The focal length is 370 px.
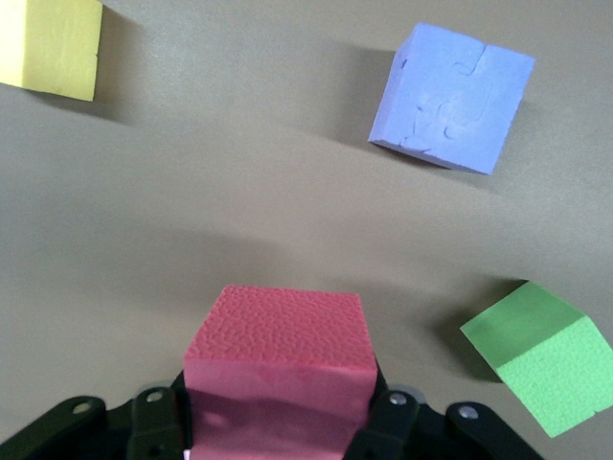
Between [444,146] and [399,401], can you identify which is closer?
[399,401]

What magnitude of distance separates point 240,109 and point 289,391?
19.4 cm

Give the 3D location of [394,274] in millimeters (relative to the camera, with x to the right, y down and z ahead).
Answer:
(61, 29, 269)

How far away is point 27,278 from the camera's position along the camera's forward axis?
0.941 ft

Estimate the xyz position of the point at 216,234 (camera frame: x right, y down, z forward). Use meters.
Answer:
(-0.067, 0.000, 0.270)

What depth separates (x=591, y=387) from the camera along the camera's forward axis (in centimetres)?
21.4

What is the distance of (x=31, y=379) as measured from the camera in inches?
12.10

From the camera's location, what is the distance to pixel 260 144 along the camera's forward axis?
0.834 ft

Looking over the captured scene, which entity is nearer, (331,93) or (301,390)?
(301,390)

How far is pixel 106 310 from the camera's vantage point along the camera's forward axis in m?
0.29

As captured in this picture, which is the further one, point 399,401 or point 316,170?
point 316,170

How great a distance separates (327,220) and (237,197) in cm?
6.6

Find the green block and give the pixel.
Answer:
(543, 355)

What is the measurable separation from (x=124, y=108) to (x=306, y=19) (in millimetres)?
137

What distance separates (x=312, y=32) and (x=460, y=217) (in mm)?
158

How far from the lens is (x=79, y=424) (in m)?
0.10

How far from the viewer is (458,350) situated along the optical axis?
27.9cm

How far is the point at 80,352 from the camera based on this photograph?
29.9 cm
